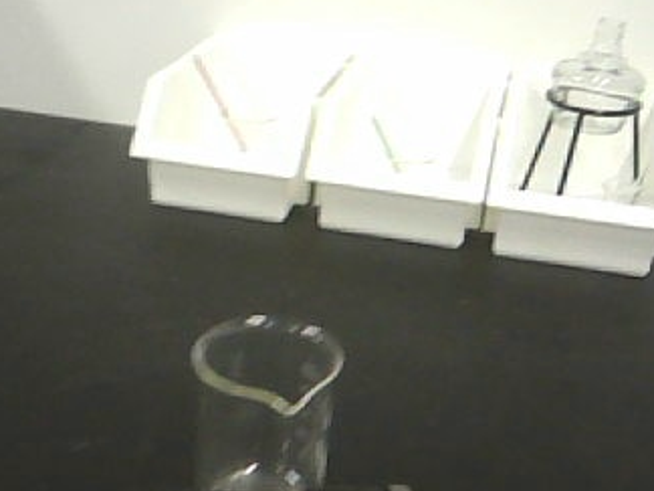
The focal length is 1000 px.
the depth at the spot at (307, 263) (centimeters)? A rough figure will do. about 83 centimeters
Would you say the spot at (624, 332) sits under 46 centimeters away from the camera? no
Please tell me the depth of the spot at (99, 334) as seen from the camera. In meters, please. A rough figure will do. about 0.70 meters
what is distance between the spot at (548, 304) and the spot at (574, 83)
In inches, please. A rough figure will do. about 8 inches
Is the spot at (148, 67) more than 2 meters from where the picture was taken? no
